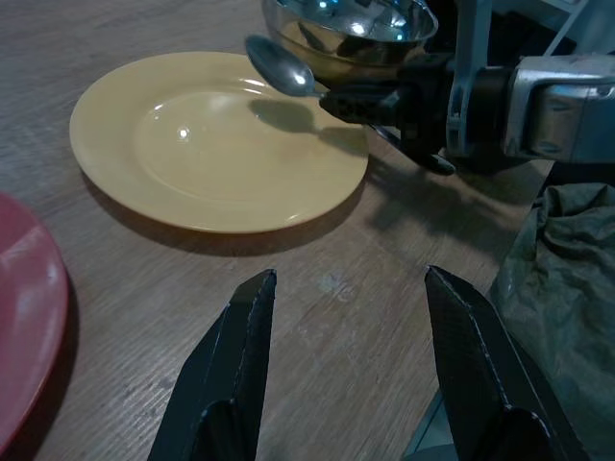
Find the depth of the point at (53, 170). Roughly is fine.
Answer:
approx. 10 in
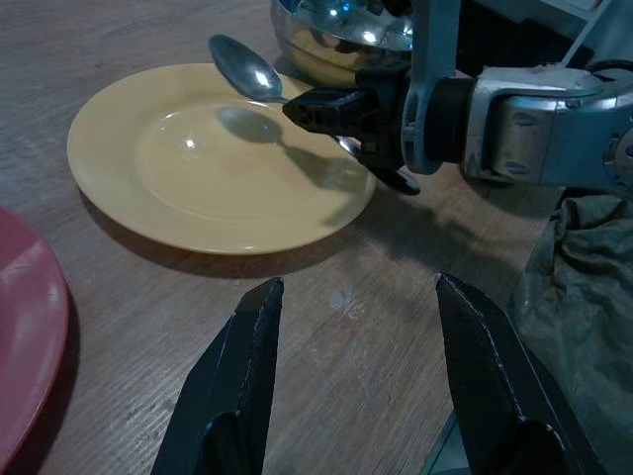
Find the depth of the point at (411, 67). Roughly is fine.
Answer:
approx. 9 in
